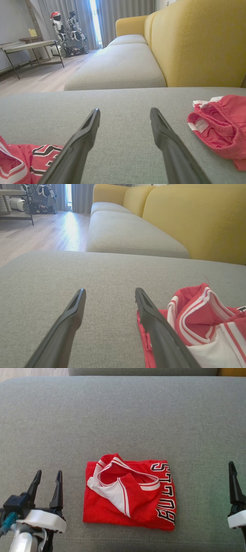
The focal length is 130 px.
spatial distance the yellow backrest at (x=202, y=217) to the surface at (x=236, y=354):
0.76 m
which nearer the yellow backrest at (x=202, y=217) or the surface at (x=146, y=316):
the surface at (x=146, y=316)
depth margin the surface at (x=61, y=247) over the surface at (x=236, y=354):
1.16 m
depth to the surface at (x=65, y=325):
0.07 m
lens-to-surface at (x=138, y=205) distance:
1.69 m
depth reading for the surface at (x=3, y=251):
1.05 m
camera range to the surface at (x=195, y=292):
0.18 m
